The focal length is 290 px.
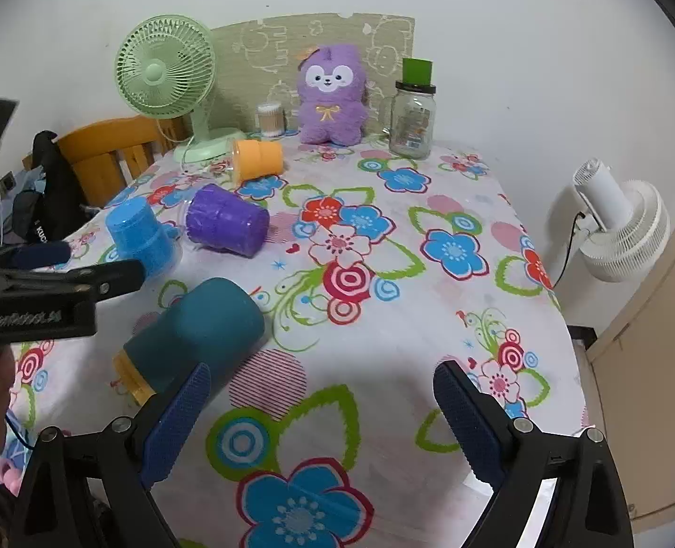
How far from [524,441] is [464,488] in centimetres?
13.2

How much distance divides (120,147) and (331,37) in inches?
26.30

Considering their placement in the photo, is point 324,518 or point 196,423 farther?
point 196,423

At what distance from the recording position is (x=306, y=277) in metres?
0.280

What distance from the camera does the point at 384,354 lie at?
0.221m

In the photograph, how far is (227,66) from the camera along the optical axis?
516 millimetres

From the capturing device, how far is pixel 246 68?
0.522m

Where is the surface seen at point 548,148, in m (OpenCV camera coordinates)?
(0.529, -0.314, 0.535)

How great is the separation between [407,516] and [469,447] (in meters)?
0.112

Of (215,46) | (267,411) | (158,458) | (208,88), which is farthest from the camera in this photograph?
(215,46)

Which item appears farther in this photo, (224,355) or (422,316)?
(422,316)

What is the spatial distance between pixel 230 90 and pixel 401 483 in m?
0.767

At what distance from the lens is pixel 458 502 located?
13.5cm

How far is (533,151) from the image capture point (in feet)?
1.809

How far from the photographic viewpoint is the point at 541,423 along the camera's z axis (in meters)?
0.168

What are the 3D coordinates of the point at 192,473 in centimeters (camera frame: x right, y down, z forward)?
(-9.9, 13.8, 14.7)

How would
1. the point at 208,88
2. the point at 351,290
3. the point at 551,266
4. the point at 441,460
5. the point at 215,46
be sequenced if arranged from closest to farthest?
the point at 441,460 < the point at 351,290 < the point at 208,88 < the point at 215,46 < the point at 551,266

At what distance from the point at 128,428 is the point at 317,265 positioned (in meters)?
0.243

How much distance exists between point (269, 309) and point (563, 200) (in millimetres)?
820

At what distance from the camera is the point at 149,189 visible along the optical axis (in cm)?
44.4

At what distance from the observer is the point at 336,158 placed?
0.492m

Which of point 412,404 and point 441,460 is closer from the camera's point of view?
point 441,460

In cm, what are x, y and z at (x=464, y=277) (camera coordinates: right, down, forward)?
(13.1, 0.3, 28.1)
